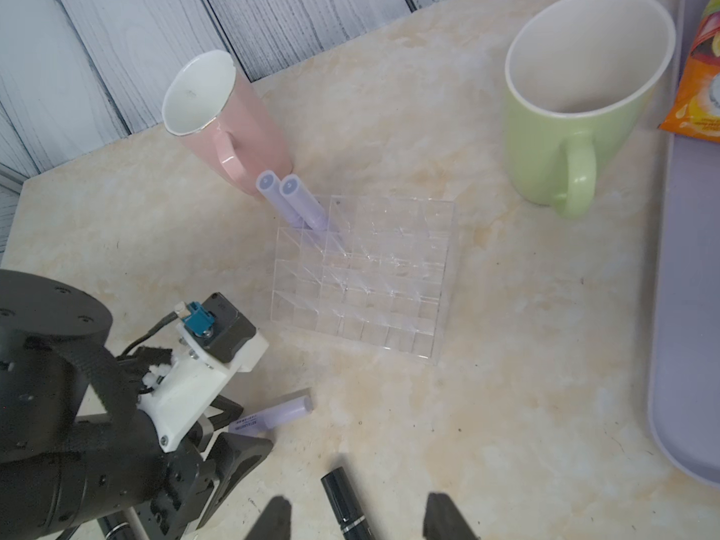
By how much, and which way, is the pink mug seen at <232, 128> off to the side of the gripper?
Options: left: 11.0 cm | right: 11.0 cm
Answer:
left: 11.0 cm
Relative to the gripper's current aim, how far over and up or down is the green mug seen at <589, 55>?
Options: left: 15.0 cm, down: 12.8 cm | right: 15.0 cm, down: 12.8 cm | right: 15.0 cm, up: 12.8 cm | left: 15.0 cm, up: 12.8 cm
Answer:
right: 15.0 cm, up: 12.8 cm
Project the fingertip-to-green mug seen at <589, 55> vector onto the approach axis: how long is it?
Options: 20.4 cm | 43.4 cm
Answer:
20.4 cm
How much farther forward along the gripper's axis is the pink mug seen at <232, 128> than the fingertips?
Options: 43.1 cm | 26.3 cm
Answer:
26.3 cm
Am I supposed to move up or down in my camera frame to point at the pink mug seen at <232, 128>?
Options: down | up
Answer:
up
